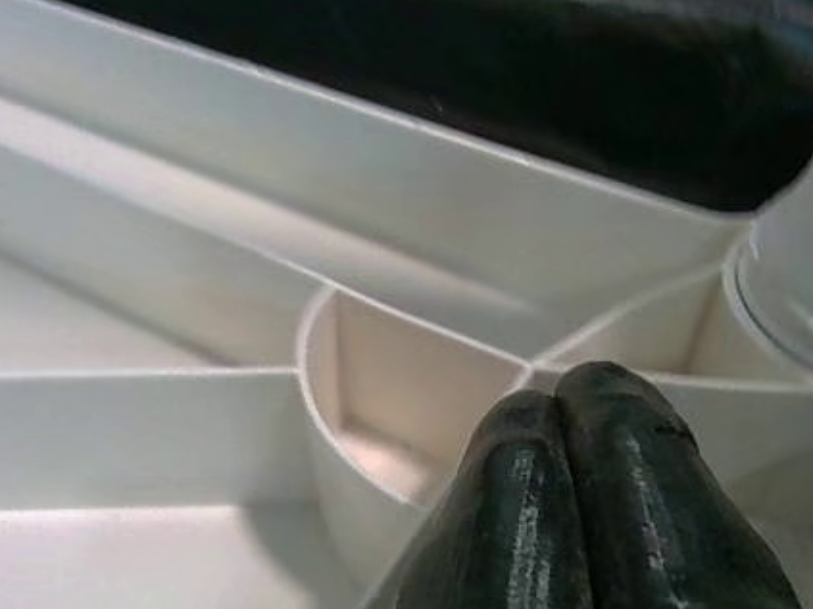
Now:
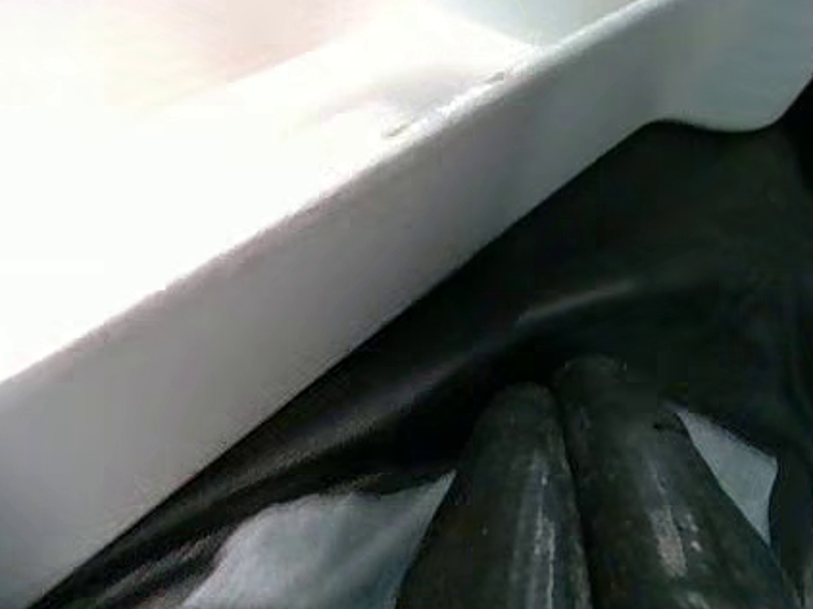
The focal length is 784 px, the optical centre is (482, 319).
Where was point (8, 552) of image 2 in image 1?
out of view
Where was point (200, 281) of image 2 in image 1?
moved
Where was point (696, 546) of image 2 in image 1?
on the gripper
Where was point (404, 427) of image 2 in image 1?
out of view
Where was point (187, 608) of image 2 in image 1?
out of view
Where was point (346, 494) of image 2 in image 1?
out of view
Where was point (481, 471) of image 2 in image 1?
on the gripper
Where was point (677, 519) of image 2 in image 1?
on the gripper
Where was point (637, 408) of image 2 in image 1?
on the gripper
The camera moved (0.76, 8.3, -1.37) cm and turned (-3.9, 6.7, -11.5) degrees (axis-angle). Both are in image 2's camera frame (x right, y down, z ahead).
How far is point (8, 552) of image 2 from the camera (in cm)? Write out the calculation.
In image 1: out of view, so can't triangulate
Depth ≈ 7.1 cm
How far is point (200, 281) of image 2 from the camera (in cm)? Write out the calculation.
In image 1: it moved, so can't triangulate
Depth ≈ 6.5 cm
